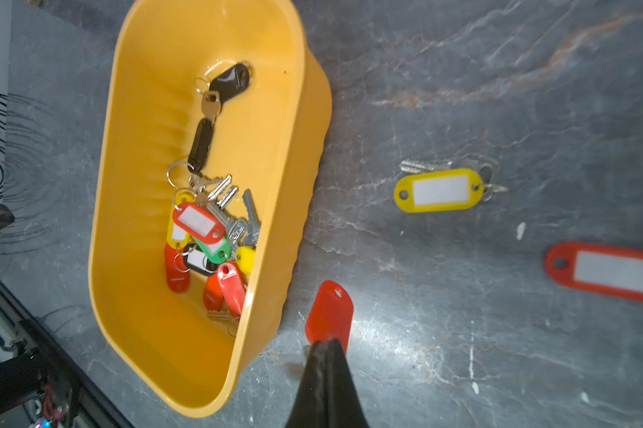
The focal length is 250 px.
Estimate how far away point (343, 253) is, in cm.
17.7
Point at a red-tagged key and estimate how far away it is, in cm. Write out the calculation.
Location: (193, 219)
Edge pixels: (178, 207), (220, 239)
Size in pixels = √((220 − 178)² + (239 − 207)²) = 53 px
True size ≈ 4.7 cm
Distance from the camera = focal length × true size / size in pixels = 250 × 4.7 / 53 = 22.2 cm
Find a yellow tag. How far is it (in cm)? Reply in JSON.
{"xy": [440, 190], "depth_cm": 14.7}
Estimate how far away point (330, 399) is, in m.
0.07
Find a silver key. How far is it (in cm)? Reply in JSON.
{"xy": [253, 226], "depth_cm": 20.6}
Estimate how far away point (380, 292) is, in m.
0.17
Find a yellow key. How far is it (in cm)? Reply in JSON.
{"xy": [245, 253], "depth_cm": 20.5}
